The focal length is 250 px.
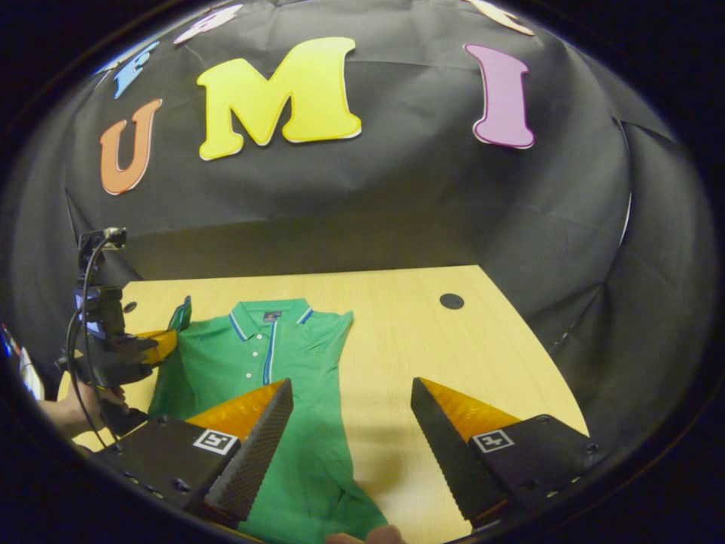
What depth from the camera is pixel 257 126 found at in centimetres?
35.4

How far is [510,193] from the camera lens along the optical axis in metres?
0.440

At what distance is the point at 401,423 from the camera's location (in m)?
0.262

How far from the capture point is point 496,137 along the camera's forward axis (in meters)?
0.342

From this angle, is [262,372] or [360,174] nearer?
[262,372]

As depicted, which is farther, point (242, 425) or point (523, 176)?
point (523, 176)

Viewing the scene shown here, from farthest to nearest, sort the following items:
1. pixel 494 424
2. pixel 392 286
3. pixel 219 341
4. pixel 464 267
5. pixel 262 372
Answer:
1. pixel 464 267
2. pixel 392 286
3. pixel 219 341
4. pixel 262 372
5. pixel 494 424

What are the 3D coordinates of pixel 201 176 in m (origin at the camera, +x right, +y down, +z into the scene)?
(-0.344, -0.237, 0.398)

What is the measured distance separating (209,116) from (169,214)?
11.10 inches

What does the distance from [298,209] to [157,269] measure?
1.646 feet

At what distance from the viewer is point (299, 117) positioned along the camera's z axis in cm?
35.0

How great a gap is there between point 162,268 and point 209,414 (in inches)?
26.78

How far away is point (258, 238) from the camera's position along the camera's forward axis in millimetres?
497

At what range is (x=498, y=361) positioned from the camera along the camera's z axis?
341 millimetres

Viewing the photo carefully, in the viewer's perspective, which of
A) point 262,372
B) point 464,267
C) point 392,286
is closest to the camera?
point 262,372

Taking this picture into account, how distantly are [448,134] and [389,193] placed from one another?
0.182m

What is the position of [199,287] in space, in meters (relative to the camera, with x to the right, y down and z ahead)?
(-0.431, 0.044, 0.537)

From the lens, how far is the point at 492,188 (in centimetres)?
43.7

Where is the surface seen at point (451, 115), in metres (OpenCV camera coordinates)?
(0.167, -0.327, 0.334)

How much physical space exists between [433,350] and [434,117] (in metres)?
0.470

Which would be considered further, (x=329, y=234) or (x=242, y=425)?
(x=329, y=234)

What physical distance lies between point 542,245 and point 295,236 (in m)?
0.600

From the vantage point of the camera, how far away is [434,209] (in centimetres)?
47.8
